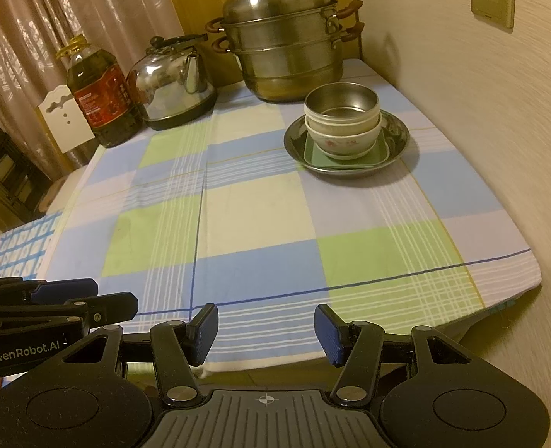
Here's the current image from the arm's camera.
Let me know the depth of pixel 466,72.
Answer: Pixel 466,72 sits about 34.4 cm away.
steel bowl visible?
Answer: yes
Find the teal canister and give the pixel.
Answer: This image doesn't seem to have a teal canister in it.
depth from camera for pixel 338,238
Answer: 36.7 cm from the camera.
